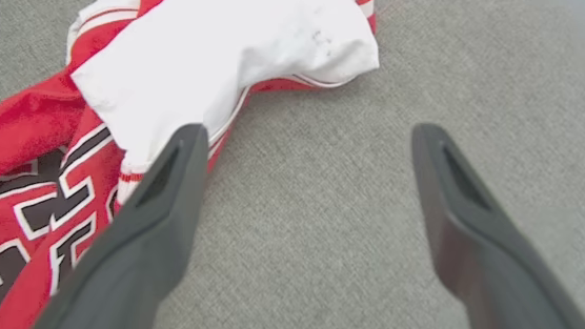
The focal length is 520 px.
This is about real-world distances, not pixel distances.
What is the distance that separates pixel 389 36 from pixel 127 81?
17.1cm

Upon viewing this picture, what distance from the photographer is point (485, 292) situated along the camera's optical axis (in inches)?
2.97

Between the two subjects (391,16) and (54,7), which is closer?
(54,7)

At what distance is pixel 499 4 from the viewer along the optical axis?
1.178ft

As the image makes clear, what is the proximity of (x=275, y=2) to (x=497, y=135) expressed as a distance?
0.17 m

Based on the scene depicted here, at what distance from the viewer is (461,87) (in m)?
0.32

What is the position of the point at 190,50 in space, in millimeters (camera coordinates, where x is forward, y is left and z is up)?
(229, 46, 52)

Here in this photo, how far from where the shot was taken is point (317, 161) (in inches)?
11.23

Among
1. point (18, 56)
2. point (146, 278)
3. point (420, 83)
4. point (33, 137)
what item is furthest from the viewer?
point (420, 83)

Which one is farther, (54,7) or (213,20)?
(54,7)

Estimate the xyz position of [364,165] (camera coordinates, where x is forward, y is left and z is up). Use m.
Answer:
(0.291, -0.041, 0.000)

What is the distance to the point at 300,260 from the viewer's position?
0.27 meters

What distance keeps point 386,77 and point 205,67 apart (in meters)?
0.13

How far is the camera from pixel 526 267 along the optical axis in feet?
0.24

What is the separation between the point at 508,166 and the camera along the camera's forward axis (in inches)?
12.32

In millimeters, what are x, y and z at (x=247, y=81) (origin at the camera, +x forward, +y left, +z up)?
(241, 21, 40)

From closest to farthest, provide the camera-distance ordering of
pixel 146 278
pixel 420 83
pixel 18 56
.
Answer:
pixel 146 278 < pixel 18 56 < pixel 420 83

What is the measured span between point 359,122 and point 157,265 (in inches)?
8.82

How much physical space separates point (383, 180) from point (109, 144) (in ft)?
0.48

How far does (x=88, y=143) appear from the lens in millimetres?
227

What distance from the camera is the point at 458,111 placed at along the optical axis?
31.6cm

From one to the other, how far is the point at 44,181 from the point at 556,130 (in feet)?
1.00

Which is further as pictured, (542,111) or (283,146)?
(542,111)
